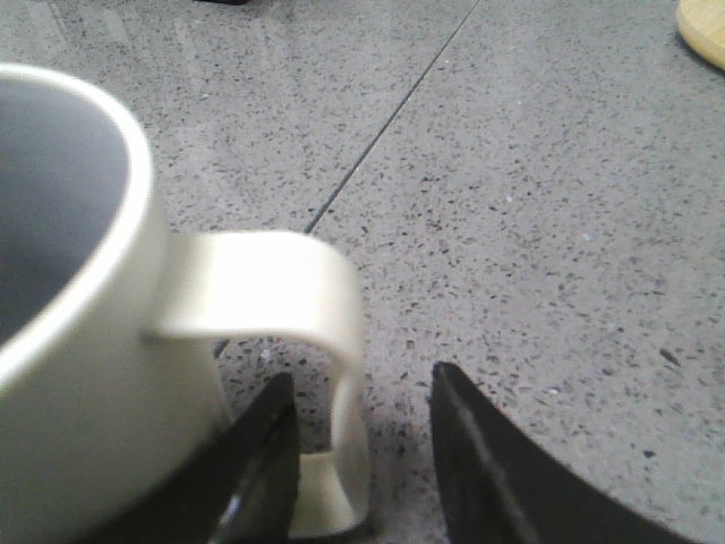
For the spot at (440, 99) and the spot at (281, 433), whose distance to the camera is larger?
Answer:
The spot at (440, 99)
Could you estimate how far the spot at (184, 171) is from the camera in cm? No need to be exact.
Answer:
23 cm
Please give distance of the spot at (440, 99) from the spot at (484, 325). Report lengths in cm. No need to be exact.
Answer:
14 cm
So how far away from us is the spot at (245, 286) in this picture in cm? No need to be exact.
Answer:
7 cm
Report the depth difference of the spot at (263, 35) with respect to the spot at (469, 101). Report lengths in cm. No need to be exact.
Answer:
6 cm
